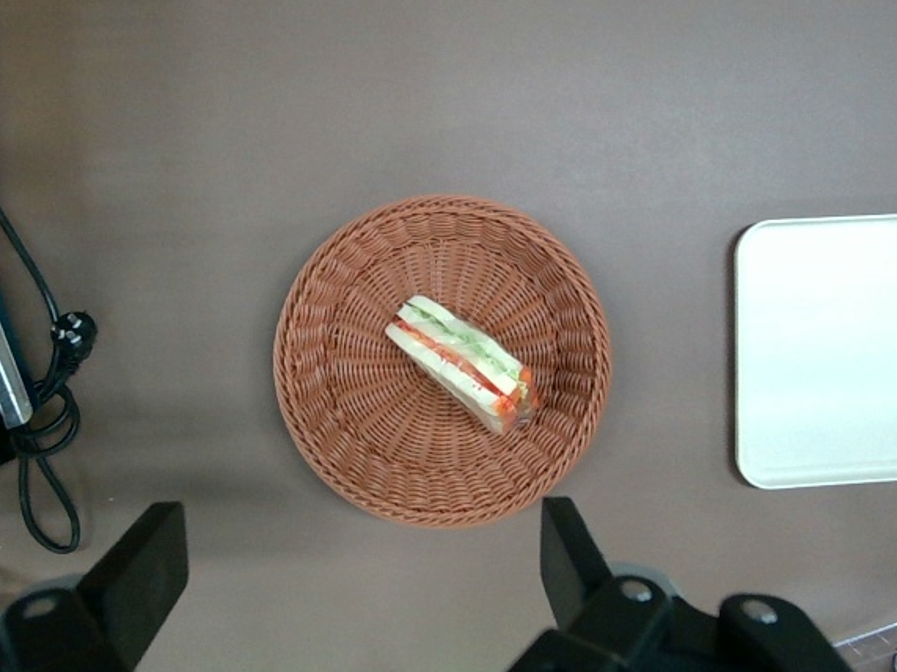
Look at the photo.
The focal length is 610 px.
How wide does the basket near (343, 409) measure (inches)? 11.6 in
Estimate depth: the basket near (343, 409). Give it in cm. 57.4 cm
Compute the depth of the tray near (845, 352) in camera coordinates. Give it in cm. 59.7 cm
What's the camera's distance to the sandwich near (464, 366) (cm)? 48.3 cm
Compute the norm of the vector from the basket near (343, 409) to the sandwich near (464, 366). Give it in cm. 15.2 cm
